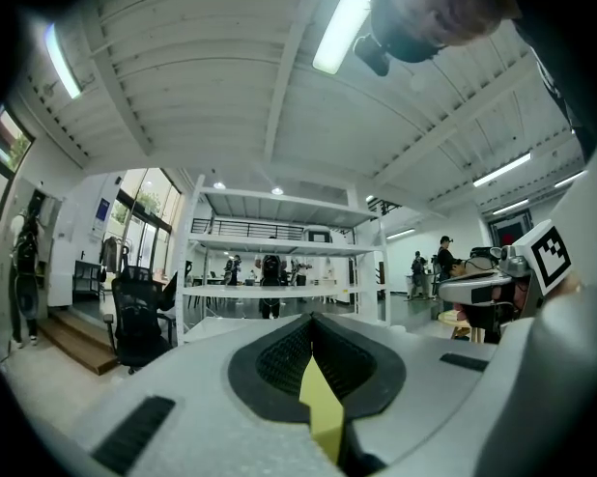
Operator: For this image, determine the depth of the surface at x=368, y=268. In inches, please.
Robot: 73 in
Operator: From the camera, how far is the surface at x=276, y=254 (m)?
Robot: 1.75 m
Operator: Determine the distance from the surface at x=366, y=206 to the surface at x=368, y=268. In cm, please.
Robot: 102 cm
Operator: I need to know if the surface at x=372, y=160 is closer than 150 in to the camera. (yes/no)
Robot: yes
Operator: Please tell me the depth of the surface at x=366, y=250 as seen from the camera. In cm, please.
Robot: 146 cm
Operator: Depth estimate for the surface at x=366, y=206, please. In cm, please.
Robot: 220 cm
